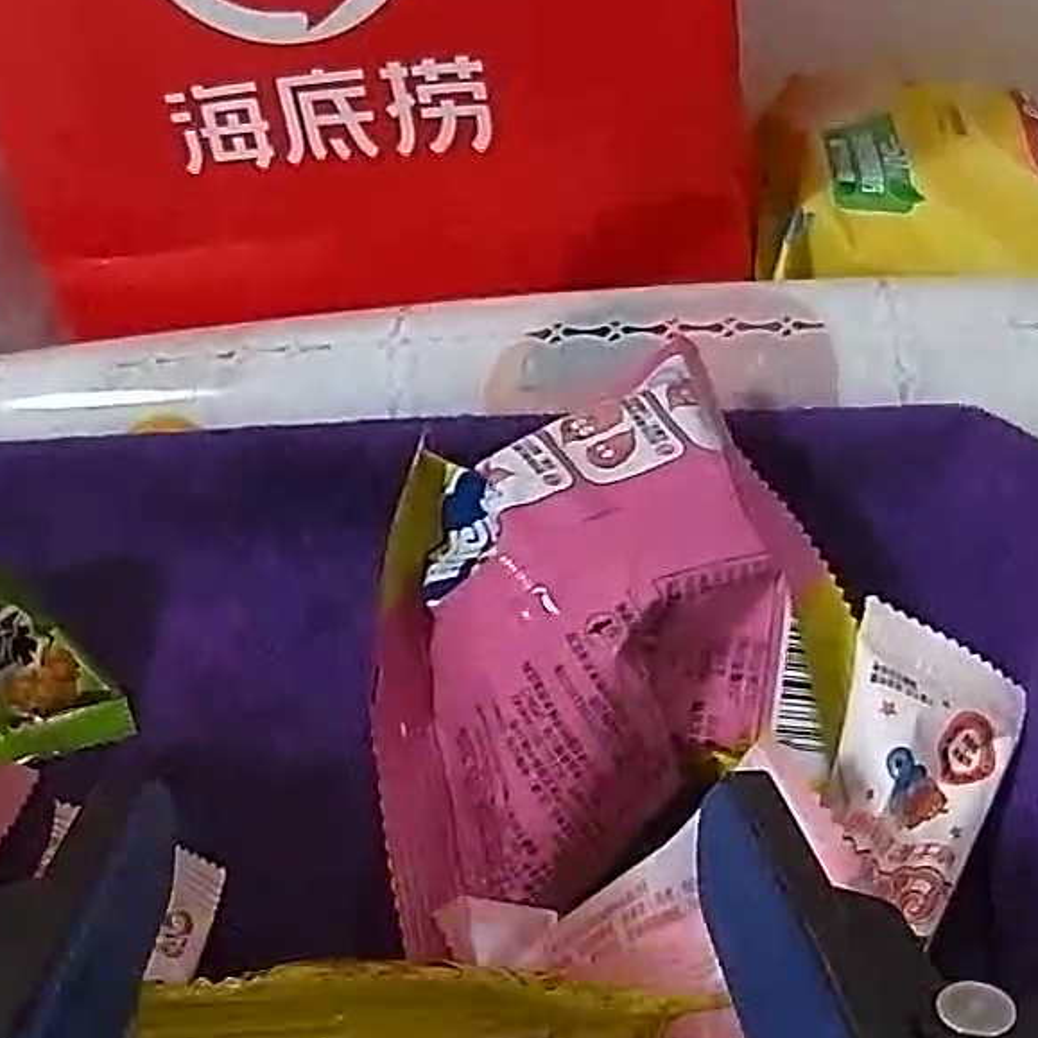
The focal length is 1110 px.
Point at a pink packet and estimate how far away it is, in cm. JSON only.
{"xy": [588, 594], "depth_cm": 17.2}
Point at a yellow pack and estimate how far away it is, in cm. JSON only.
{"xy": [936, 181], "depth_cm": 28.6}
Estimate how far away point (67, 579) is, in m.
0.28
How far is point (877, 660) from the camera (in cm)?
17.4
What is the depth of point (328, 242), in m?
0.31
